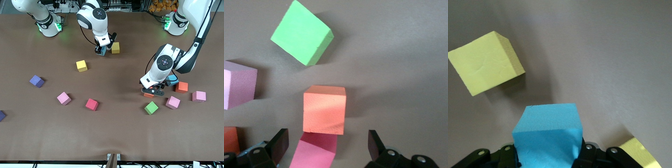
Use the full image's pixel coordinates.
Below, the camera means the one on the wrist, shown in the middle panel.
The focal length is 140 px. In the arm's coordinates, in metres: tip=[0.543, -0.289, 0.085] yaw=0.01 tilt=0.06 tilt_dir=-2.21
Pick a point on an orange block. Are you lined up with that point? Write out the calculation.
Orange block: pixel (324, 109)
Going straight down, the gripper lands at: (330, 125)
Gap right in the image ≈ -0.009 m
Gap up in the image ≈ 0.024 m
Image right, in the arm's axes = (cos(yaw), sin(yaw)) = (cos(0.01), sin(0.01)) = (1.000, 0.010)
Image up, in the arm's axes = (-sin(yaw), cos(yaw)) = (-0.010, 1.000)
Move = gap right × image right + gap up × image up = -0.009 × (1.000, 0.010) + 0.024 × (-0.010, 1.000) = (-0.009, 0.024) m
Target = tip + move = (0.543, -0.289) + (-0.009, 0.024) = (0.534, -0.265) m
Length of the move = √((-0.009)² + 0.024²) = 0.026 m
Lined up (within 0.02 m)? 0.026 ≥ 0.02, so no
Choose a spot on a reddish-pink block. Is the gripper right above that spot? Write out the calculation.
Reddish-pink block: pixel (315, 152)
Going straight down, the gripper lands at: (330, 125)
Gap right in the image ≈ -0.024 m
Gap up in the image ≈ -0.046 m
Image right, in the arm's axes = (cos(yaw), sin(yaw)) = (cos(0.01), sin(0.01)) = (1.000, 0.010)
Image up, in the arm's axes = (-sin(yaw), cos(yaw)) = (-0.010, 1.000)
Move = gap right × image right + gap up × image up = -0.024 × (1.000, 0.010) + (-0.046) × (-0.010, 1.000) = (-0.024, -0.046) m
Target = tip + move = (0.543, -0.289) + (-0.024, -0.046) = (0.519, -0.335) m
Length of the move = √((-0.024)² + (-0.046)²) = 0.052 m
Lined up (within 0.02 m)? 0.052 ≥ 0.02, so no
